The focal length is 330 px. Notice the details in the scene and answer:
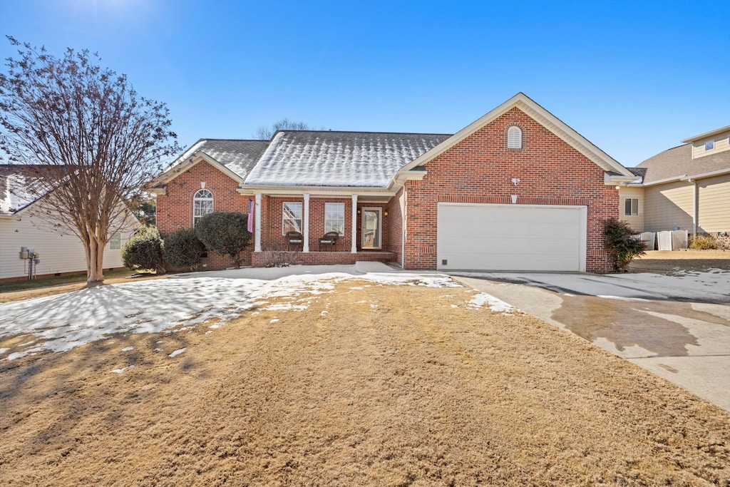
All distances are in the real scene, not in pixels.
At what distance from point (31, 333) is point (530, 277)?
10.5 metres

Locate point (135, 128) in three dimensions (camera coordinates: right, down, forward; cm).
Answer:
(-675, -338, 973)

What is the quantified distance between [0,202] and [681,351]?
2246 cm

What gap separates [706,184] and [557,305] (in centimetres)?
1848

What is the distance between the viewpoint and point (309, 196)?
13.6 meters

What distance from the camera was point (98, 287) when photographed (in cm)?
879

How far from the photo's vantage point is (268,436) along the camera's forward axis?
2250 mm

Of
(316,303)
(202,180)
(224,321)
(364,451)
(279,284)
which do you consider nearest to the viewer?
(364,451)

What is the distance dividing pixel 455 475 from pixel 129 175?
11.4m

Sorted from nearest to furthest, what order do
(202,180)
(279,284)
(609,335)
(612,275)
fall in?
(609,335) < (279,284) < (612,275) < (202,180)

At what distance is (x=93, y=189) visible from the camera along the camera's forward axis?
930 cm

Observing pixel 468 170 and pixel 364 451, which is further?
pixel 468 170

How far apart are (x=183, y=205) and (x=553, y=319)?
1443cm

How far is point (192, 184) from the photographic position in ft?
46.7

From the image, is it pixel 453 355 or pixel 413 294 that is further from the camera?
pixel 413 294

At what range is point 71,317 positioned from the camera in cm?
534

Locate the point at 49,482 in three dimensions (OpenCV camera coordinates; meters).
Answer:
(-1.80, 1.36, 1.89)

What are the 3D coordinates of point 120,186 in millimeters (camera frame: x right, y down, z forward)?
(-7182, -1678, 9719)

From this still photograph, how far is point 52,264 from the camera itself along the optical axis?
16625 mm

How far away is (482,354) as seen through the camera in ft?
11.6

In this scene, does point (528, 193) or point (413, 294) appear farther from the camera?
point (528, 193)

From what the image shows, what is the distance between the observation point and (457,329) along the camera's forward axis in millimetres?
4383

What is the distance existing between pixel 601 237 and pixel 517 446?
433 inches
